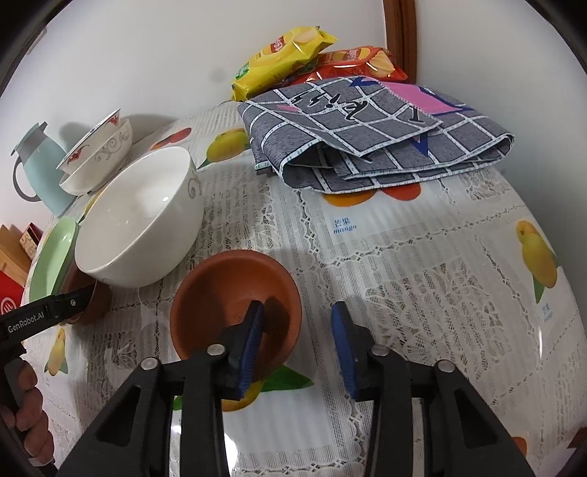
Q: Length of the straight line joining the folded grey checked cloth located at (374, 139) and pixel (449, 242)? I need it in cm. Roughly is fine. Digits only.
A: 10
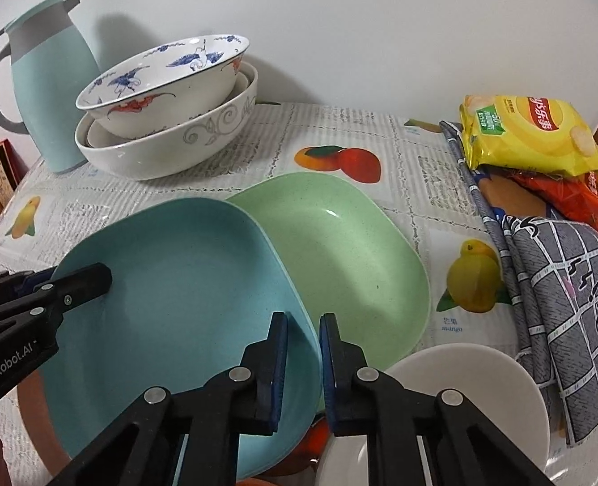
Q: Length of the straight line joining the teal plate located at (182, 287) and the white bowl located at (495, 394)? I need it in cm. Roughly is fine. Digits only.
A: 18
